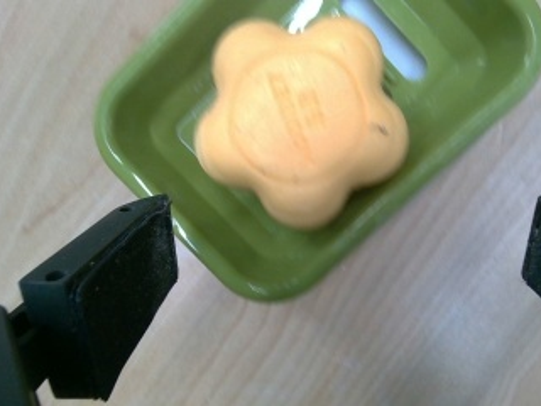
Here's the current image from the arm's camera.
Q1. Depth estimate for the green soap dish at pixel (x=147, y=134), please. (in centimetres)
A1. 12.9 cm

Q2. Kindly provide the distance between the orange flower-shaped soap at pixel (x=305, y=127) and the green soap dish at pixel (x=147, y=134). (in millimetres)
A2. 63 mm

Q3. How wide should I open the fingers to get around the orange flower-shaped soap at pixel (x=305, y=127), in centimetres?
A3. 6.0 cm

